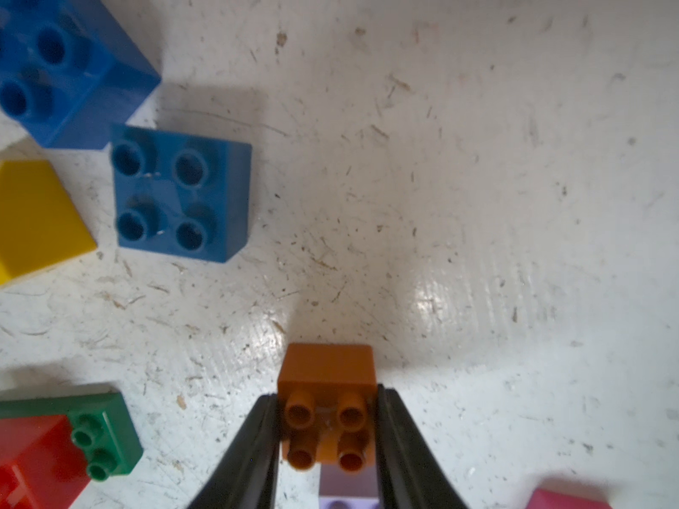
pixel 185,71 distance to camera:
8.7 centimeters.
closer to viewer pixel 238,483 vs pixel 564,55:
Pixel 238,483.
pixel 190,332 range from camera:
11.1 centimeters.
range to the brown brick at 326,373:
8.9 centimeters.
pixel 214,315 distance from viewpoint:
10.9 centimeters.
sensor-to-pixel 593,205 distance:
9.9 centimeters.
pixel 227,110 camera distance:
9.0 centimeters.
